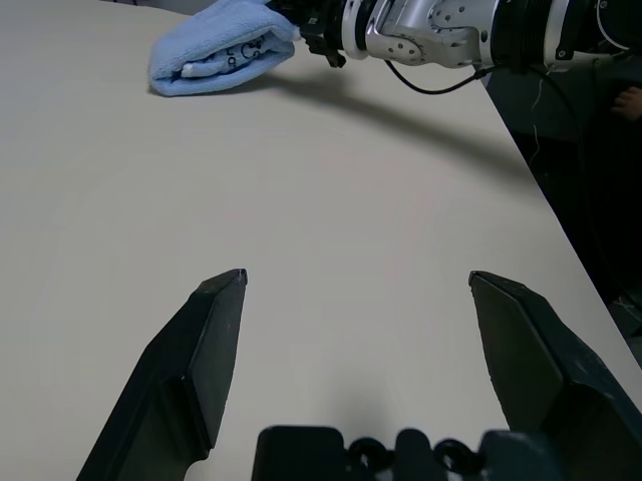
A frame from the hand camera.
> Estimate the true distance between point (x=603, y=344) and point (x=213, y=425). Measure in centimeters. Digits only.
24.3
> Estimate the true distance between point (x=166, y=402) and point (x=389, y=332). Measure in centimeters. Digits only.
16.2
> Estimate the true distance between point (x=39, y=309) and point (x=41, y=197). Measure in centimeters. Digits only.
10.1
